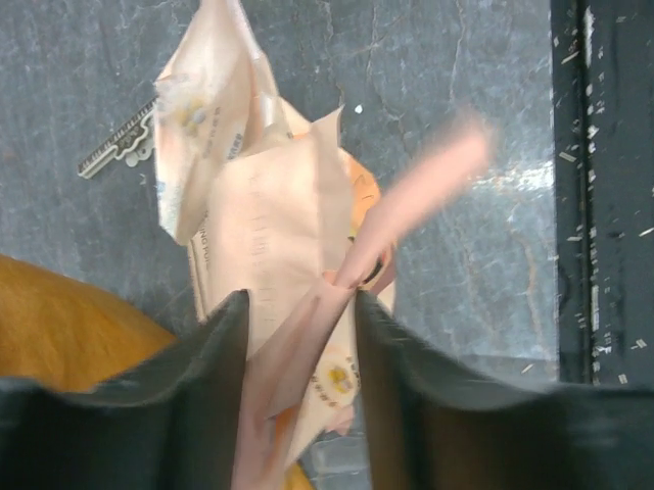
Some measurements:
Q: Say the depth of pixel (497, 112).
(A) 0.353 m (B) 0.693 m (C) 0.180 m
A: A
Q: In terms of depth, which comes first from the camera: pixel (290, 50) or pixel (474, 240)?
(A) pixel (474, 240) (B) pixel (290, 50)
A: A
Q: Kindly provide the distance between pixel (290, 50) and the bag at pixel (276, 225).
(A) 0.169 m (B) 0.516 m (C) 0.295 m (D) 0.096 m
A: C
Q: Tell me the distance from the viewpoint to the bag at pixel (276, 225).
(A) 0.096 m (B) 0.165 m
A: B
